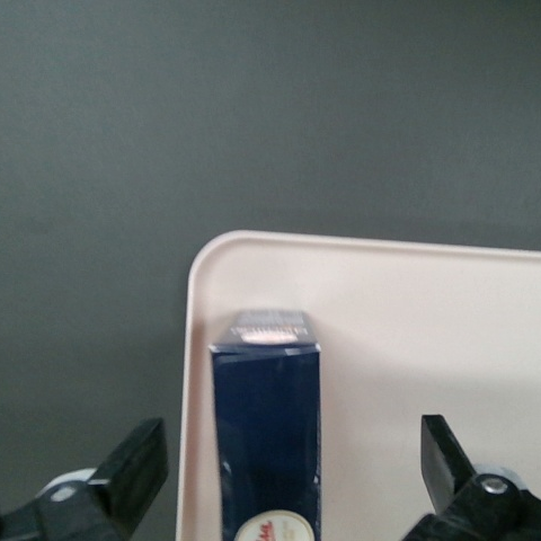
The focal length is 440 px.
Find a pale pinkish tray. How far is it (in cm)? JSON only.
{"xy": [499, 337], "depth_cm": 31.1}
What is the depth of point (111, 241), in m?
0.279
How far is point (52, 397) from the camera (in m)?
0.277
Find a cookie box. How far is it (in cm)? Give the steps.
Location: (268, 428)
Endpoints: (216, 426), (320, 424)
Span in pixels = sqrt((320 - 216)^2 + (426 - 424)^2) = 104 px
True span ≈ 4.2 cm
Depth = focal length * true span / span in pixels = 440 * 4.2 / 104 = 17.8 cm
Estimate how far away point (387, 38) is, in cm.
29.7
